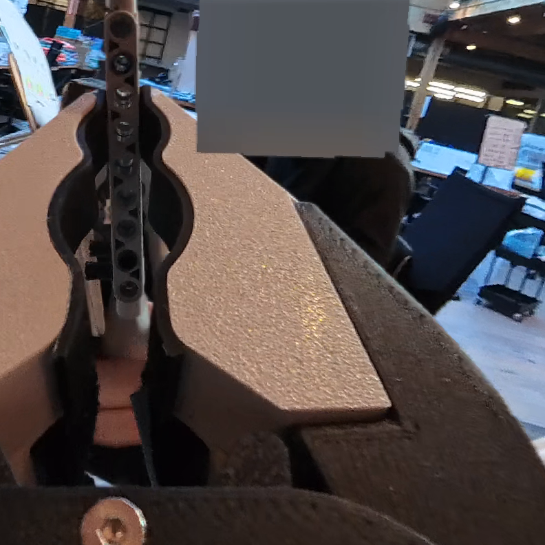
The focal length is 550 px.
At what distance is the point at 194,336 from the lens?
0.076 meters

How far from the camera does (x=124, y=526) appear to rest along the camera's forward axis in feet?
0.187

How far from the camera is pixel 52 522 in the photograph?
0.054m

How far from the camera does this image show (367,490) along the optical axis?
0.221 feet

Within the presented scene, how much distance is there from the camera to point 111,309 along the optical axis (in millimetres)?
199
